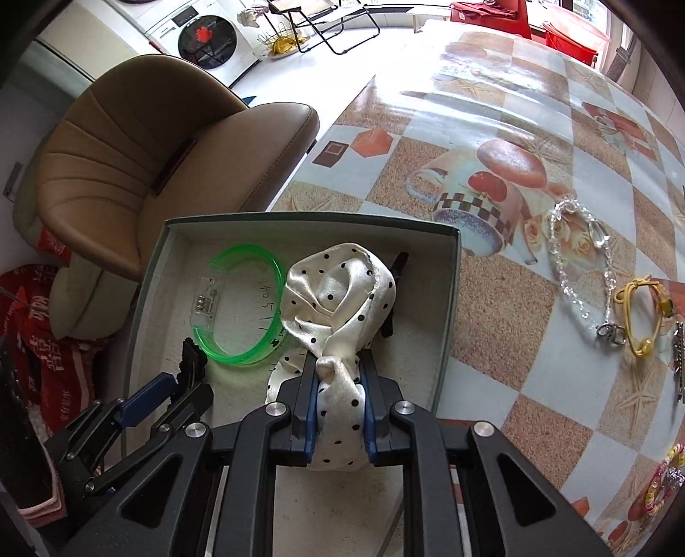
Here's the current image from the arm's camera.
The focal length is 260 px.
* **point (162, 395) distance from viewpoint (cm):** 15.3
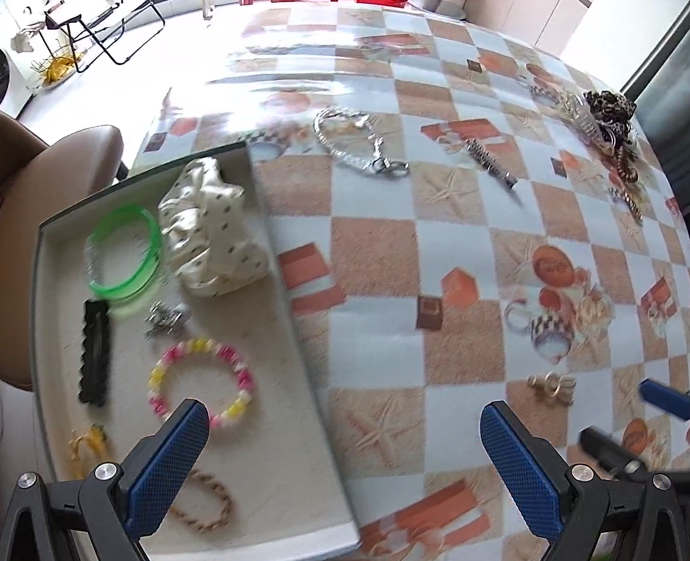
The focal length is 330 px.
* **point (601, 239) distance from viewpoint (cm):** 27.6
